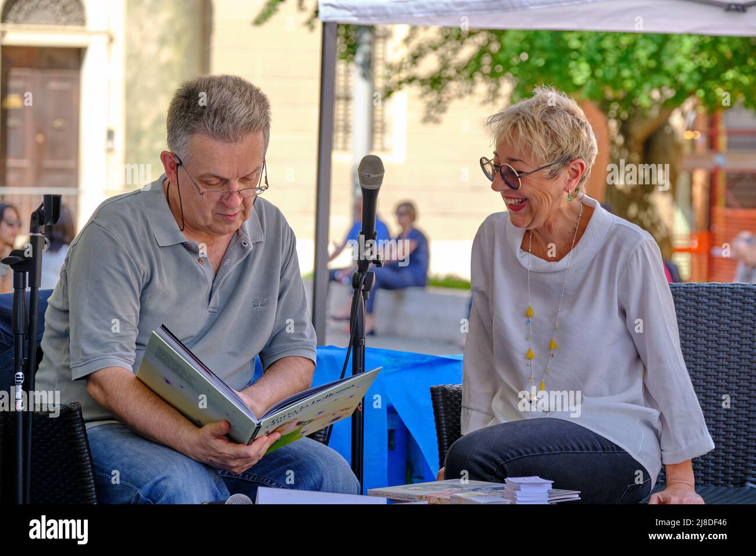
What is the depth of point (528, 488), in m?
1.978
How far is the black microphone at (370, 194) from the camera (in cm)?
263.7
